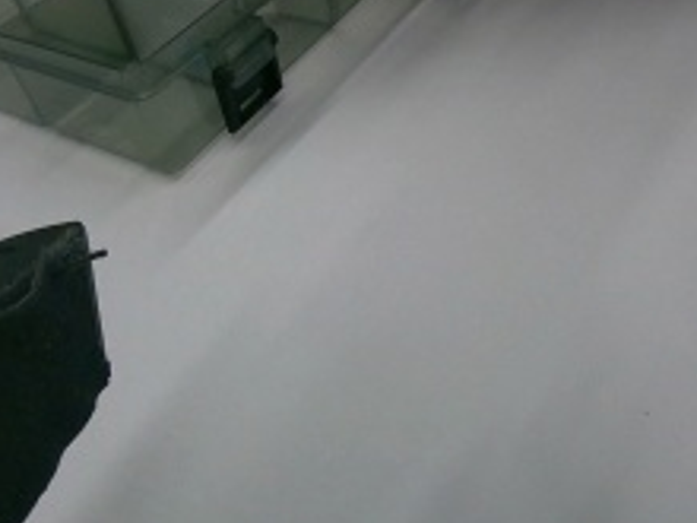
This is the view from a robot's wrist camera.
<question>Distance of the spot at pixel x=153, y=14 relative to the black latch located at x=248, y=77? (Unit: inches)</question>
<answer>About 2.1 inches</answer>
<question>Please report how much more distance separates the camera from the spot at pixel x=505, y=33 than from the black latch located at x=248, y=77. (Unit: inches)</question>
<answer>About 1.5 inches</answer>
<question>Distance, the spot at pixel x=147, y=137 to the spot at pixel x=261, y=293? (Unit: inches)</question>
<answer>About 2.5 inches</answer>
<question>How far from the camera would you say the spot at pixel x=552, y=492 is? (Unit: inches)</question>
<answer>About 5.7 inches</answer>
